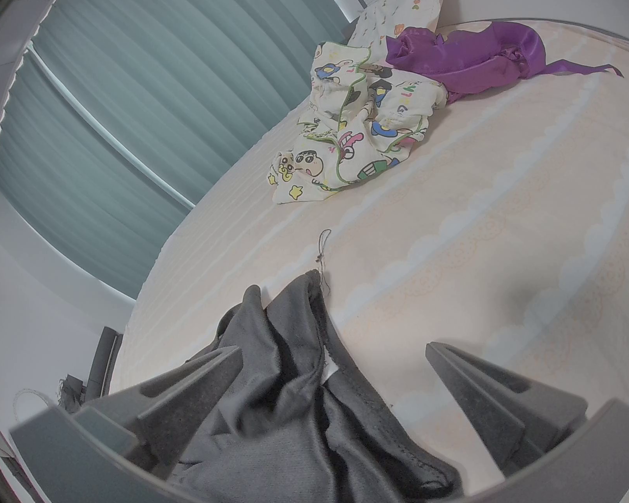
**distance camera the spot at pixel (x=233, y=334)
a: 99 mm
b: 172 mm**
b

**Would you say the spot at pixel (x=437, y=285) sits under 80 mm away from the camera?
a: Yes
b: No**
b

**Roughly how far is the spot at pixel (x=233, y=334) from the spot at pixel (x=187, y=242) in the actual scene?
a: 393 mm
b: 237 mm
c: 651 mm**
c

**please estimate depth for the spot at pixel (x=187, y=242)
a: 1420 mm
b: 324 mm
c: 155 mm
d: 678 mm**
d

**Can you tell me whether the spot at pixel (x=368, y=318) or the spot at pixel (x=442, y=94) is closer to the camera?
a: the spot at pixel (x=442, y=94)
b: the spot at pixel (x=368, y=318)**
b

**Which object, the spot at pixel (x=425, y=223) or the spot at pixel (x=156, y=348), has more distance to the camera?
a: the spot at pixel (x=156, y=348)
b: the spot at pixel (x=425, y=223)**
a

